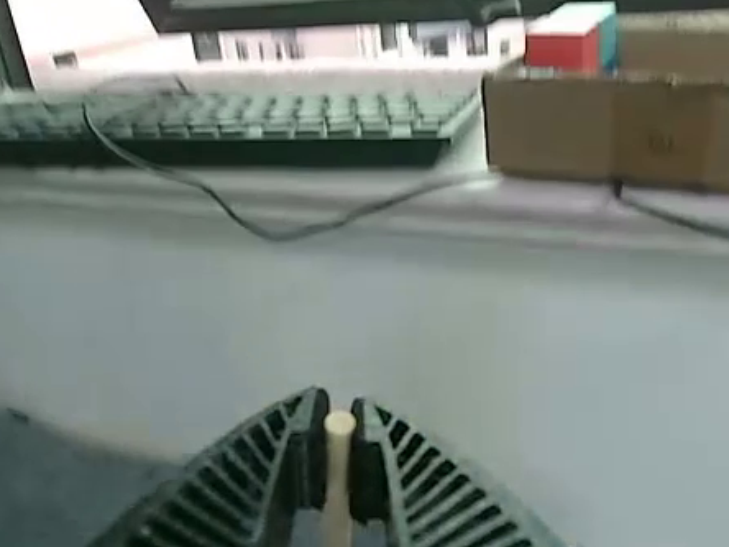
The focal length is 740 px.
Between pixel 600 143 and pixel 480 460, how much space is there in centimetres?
24.0

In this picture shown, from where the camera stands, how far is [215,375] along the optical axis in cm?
55.5

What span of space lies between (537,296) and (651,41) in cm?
15.7

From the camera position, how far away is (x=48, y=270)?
0.576 metres

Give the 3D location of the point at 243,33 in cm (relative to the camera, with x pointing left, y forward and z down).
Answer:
(13.1, 81.0, -26.1)

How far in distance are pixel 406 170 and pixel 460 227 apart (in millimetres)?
43

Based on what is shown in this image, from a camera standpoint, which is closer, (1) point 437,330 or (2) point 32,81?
(1) point 437,330

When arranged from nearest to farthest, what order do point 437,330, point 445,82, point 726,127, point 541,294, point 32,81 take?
point 726,127, point 541,294, point 437,330, point 445,82, point 32,81

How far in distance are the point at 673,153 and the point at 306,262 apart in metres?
0.229

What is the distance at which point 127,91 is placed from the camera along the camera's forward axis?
0.587m

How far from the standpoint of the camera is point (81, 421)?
66.1 centimetres

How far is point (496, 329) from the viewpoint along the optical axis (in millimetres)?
429

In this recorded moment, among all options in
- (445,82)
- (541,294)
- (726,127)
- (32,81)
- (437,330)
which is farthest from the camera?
(32,81)

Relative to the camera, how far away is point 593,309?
396 mm

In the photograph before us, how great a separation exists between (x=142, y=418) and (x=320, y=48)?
41.7 centimetres

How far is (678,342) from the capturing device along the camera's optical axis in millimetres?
384

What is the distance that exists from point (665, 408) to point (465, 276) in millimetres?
132

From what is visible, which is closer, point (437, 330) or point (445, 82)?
point (437, 330)

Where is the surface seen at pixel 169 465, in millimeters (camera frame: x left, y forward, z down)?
(161, 618, 159)

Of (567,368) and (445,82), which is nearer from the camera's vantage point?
(567,368)

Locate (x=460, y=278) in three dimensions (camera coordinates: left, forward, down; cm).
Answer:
(-5.5, 42.2, 0.3)

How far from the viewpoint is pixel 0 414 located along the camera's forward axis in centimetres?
71.4

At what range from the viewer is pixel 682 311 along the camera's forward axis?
37.4 cm
